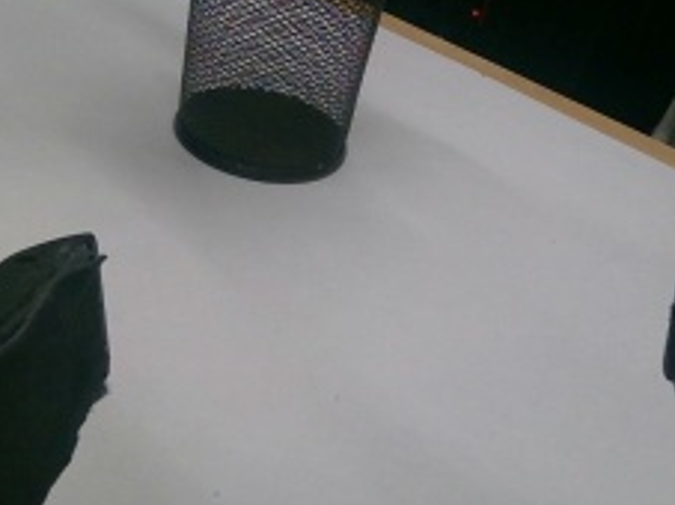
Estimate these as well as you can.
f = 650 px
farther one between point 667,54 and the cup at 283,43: point 667,54
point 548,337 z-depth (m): 0.245
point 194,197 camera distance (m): 0.261
